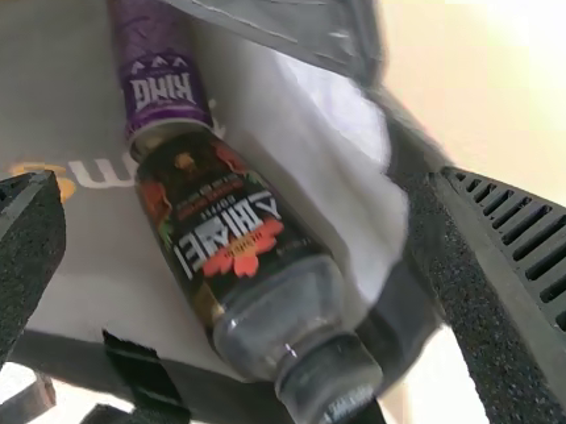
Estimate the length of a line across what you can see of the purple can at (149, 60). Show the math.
Real span ≈ 5.0 cm
Opposite edges: (117, 68), (191, 51)
Span in the image = sqrt((191 - 117)^2 + (68 - 51)^2) = 76 px
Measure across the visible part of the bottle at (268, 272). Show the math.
Real span ≈ 6.8 cm
Opposite edges: (194, 313), (320, 244)
Span in the image = sqrt((320 - 194)^2 + (313 - 244)^2) = 144 px
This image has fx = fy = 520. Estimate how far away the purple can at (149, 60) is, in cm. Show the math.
Distance from the camera = focal length * real span / span in the image = 520 * 5.0 / 76 = 34.2 cm
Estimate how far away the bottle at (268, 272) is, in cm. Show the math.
Distance from the camera = focal length * real span / span in the image = 520 * 6.8 / 144 = 24.6 cm
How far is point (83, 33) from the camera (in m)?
0.40
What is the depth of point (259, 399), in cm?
26.7
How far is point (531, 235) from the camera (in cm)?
8.6
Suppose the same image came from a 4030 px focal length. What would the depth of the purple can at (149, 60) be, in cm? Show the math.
Distance from the camera = focal length * real span / span in the image = 4030 * 5.0 / 76 = 265.1 cm
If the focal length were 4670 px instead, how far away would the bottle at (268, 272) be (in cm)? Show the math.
Distance from the camera = focal length * real span / span in the image = 4670 * 6.8 / 144 = 220.5 cm
